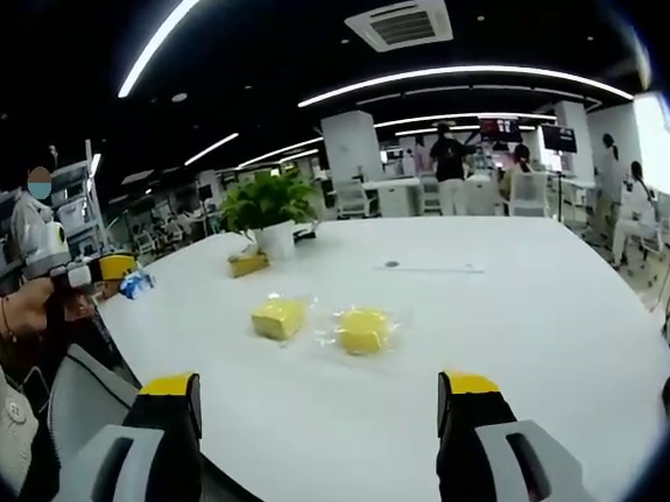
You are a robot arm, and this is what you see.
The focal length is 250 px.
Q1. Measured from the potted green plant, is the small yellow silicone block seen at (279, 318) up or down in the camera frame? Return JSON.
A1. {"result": "down"}

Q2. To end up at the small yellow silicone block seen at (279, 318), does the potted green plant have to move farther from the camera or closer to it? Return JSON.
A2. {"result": "closer"}

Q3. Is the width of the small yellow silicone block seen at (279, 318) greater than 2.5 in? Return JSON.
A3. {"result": true}

